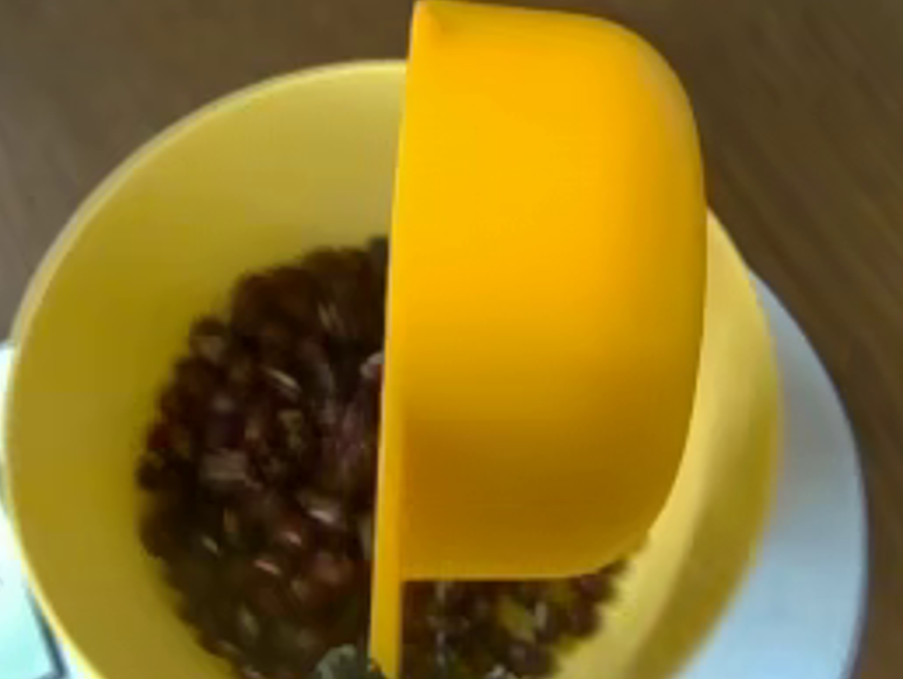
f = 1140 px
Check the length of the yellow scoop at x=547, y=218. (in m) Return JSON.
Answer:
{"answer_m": 0.056}
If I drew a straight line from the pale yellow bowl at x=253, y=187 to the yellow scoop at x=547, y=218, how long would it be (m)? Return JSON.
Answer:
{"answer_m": 0.117}
